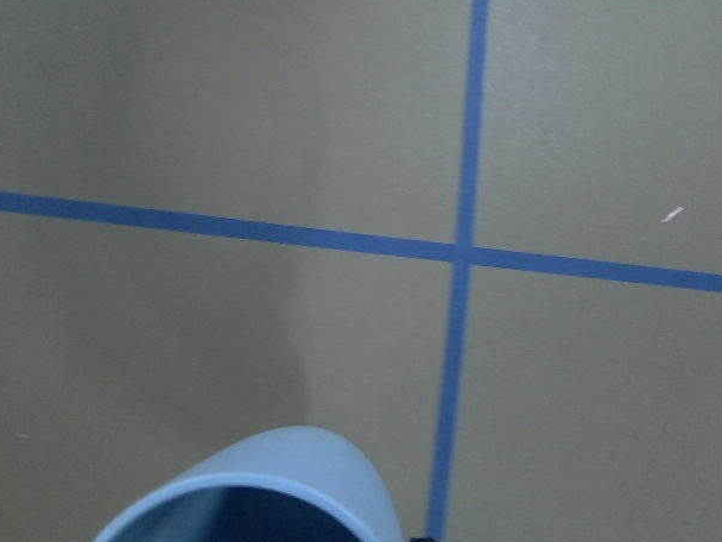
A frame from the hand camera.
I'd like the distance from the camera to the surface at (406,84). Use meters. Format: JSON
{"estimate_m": 0.300}
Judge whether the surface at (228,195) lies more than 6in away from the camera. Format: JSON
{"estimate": true}
